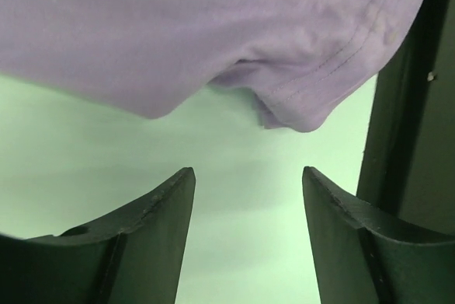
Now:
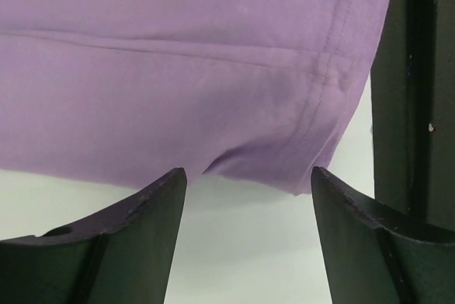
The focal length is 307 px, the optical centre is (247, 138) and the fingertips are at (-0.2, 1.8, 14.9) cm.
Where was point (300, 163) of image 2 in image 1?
[306, 104]
